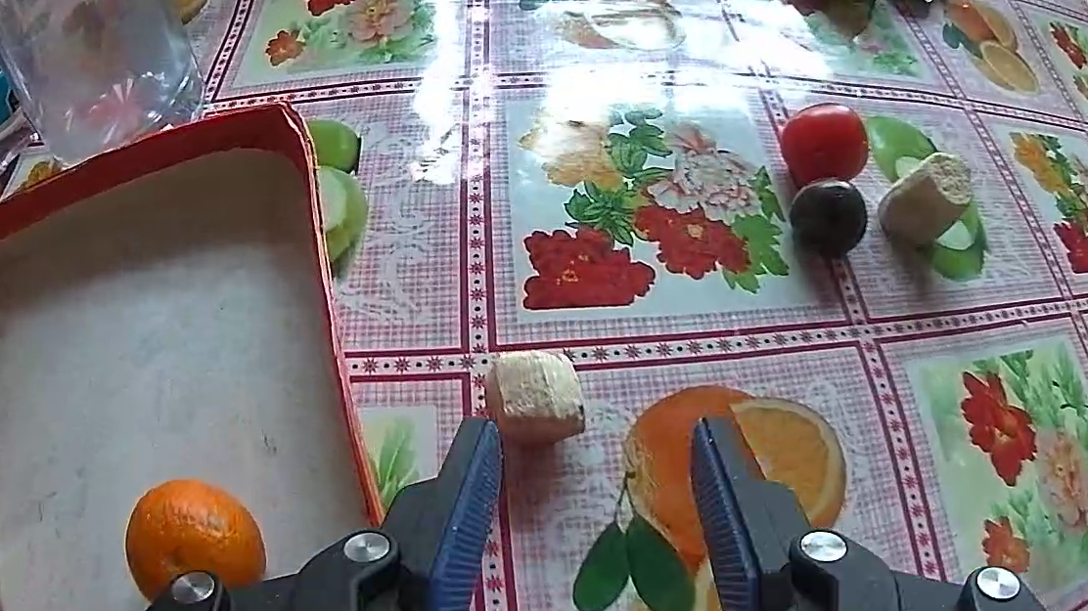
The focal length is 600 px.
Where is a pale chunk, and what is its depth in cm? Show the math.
Pixel: (537, 399)
Edge pixels: (485, 403), (582, 394)
Size in pixels = √((582 - 485)² + (403 - 394)²) = 97 px
Physical size ≈ 2.4 cm
Depth = focal length · physical size / size in pixels = 600 · 2.4 / 97 = 14.8 cm
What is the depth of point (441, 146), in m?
0.211
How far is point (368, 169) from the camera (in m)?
0.202
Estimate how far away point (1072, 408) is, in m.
0.178
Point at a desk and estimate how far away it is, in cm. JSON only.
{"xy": [916, 311], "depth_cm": 19.4}
